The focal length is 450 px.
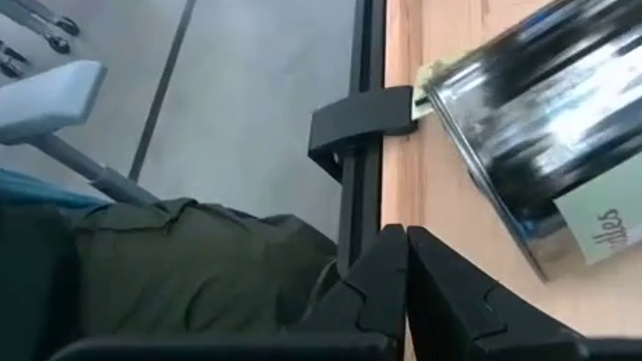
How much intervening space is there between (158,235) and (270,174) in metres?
0.846

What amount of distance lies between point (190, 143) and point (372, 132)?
161.9 cm

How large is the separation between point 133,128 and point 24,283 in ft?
5.274

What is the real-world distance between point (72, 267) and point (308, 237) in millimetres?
288

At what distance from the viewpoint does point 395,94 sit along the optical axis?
0.714 feet

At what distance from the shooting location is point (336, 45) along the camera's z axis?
153.2cm

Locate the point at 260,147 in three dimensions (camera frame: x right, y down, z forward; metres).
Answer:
(-0.194, -0.109, 1.521)

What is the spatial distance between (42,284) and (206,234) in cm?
17.9

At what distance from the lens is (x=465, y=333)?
6.1 cm

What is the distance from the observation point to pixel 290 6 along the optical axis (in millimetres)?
1802

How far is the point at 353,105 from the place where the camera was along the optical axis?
0.226 m

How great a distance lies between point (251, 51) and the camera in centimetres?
180.2

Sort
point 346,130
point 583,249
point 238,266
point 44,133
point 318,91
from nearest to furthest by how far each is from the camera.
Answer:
1. point 583,249
2. point 346,130
3. point 238,266
4. point 44,133
5. point 318,91

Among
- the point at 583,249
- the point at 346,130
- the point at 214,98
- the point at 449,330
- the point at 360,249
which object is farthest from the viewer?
the point at 214,98

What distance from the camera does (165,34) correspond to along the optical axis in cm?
224.2

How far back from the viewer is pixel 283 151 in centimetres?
144.9

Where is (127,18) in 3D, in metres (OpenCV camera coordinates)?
(-1.044, -0.881, 2.548)

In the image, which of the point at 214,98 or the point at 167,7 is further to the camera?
the point at 167,7

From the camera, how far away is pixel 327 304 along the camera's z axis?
0.224 feet

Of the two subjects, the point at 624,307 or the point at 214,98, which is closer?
the point at 624,307

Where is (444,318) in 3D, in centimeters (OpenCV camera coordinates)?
(1.9, 2.2, 7.1)

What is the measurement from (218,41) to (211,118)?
1.366 ft

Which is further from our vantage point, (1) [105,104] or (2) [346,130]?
(1) [105,104]
